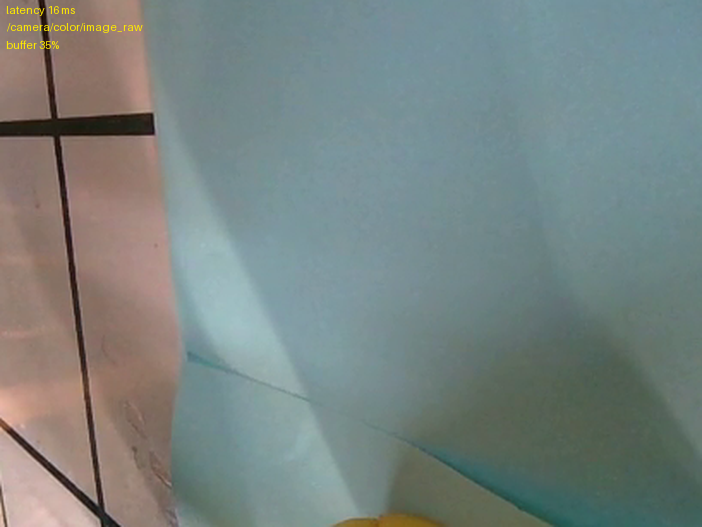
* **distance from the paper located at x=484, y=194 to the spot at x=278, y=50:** 4.0 centimetres
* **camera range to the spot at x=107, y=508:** 17.4 centimetres
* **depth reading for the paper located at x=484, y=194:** 7.4 centimetres
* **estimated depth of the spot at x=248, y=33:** 10.1 centimetres
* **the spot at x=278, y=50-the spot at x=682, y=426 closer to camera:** the spot at x=682, y=426
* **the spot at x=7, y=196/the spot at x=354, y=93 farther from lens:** the spot at x=7, y=196
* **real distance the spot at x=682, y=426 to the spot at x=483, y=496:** 2.7 centimetres
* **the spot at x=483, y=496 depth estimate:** 8.0 centimetres
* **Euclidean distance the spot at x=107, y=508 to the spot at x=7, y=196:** 9.0 centimetres
